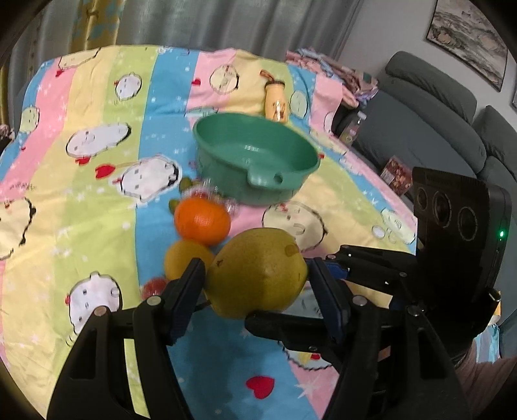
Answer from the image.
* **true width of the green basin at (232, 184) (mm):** 169
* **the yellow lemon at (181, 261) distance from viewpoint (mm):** 160
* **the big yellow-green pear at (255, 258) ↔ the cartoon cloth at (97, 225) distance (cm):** 22.1
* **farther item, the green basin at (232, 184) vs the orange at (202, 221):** green basin
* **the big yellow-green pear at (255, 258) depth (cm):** 10.5
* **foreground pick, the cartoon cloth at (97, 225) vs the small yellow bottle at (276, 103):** cartoon cloth
